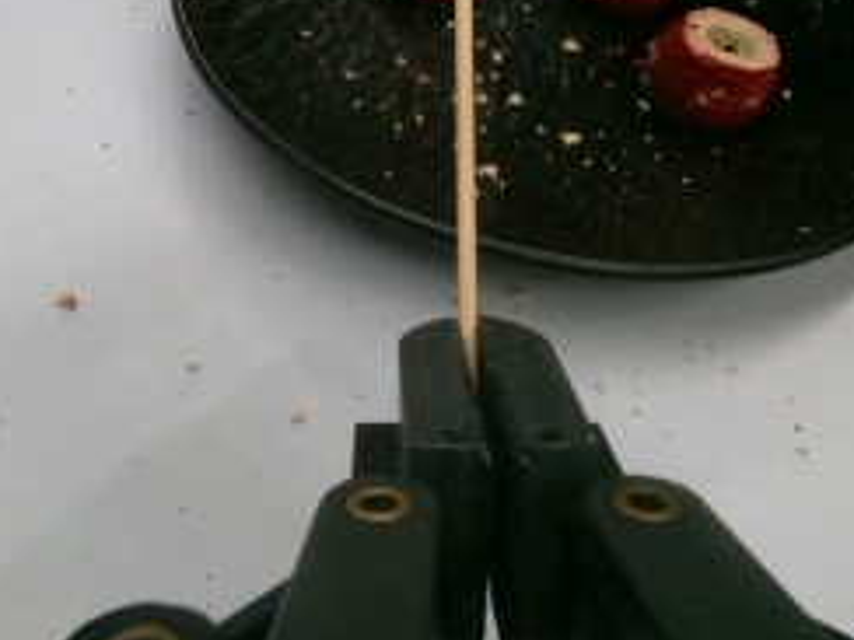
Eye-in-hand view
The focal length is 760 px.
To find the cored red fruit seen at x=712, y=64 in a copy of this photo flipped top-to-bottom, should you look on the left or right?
Right
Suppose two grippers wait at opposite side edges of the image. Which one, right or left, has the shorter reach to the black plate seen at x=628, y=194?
Right
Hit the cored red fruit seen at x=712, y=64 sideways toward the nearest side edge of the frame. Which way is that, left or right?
Right
